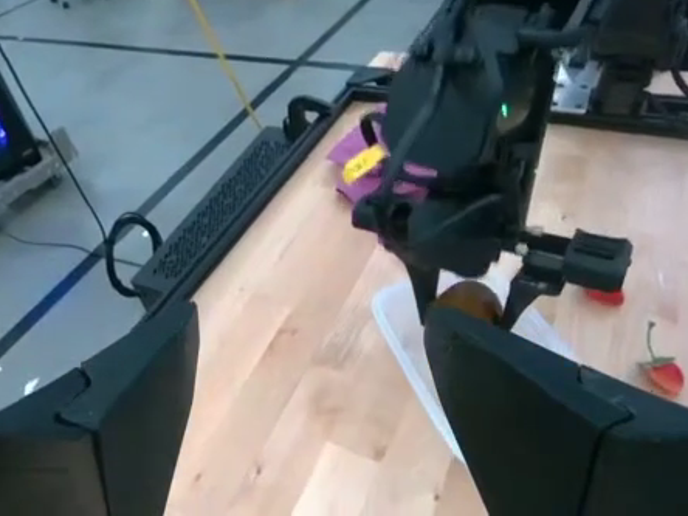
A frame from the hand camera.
the red toy strawberry at [663, 374] ahead of fingertips along the gripper's pointing direction = 240mm.
lateral correction for the red toy strawberry at [663, 374] = Right.
gripper-frame vertical shift to the red toy strawberry at [663, 374] = 179mm down.
